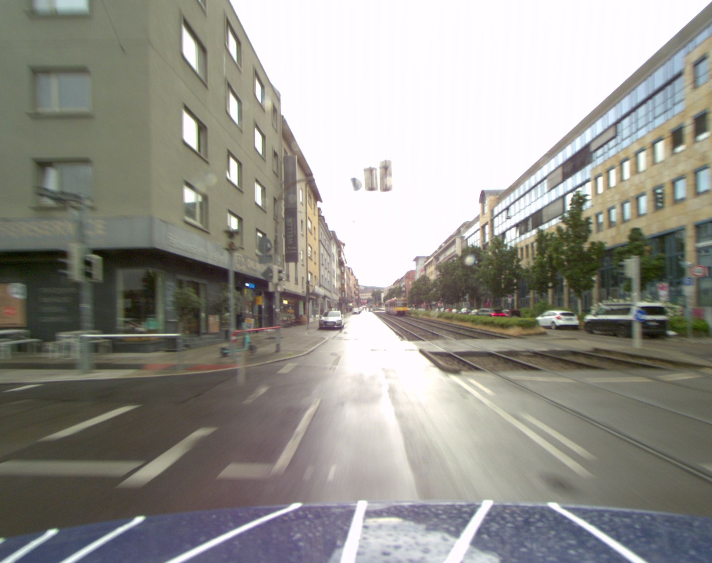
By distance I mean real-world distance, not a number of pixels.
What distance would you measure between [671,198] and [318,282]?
112ft

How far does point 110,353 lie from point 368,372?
9.26 meters

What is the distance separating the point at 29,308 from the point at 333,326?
18756 millimetres

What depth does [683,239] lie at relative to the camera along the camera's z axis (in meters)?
26.5

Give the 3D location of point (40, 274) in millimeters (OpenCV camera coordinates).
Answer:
(-10563, -182, 12767)

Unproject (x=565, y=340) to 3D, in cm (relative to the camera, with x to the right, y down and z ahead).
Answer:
(944, 268, 1624)

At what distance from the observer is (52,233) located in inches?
476

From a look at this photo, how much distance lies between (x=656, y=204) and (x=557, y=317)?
406 inches

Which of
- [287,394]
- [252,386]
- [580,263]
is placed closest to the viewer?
[287,394]

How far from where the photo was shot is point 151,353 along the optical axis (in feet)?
41.6

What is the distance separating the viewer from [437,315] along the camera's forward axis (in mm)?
45527

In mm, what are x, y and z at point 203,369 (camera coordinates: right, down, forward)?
(-4187, 2441, 10140)

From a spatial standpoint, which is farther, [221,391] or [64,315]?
[64,315]

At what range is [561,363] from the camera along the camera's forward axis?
35.0ft

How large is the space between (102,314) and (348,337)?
496 inches

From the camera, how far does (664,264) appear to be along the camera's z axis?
72.9 ft

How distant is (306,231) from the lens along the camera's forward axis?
38414 millimetres

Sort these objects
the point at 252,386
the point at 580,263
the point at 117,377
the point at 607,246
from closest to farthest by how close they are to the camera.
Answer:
the point at 252,386
the point at 117,377
the point at 580,263
the point at 607,246

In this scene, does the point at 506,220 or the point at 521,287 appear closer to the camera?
the point at 521,287

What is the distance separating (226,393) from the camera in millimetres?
7524

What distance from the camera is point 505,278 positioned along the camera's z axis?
4596cm

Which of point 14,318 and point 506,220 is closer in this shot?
point 14,318

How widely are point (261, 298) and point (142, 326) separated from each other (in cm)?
1049
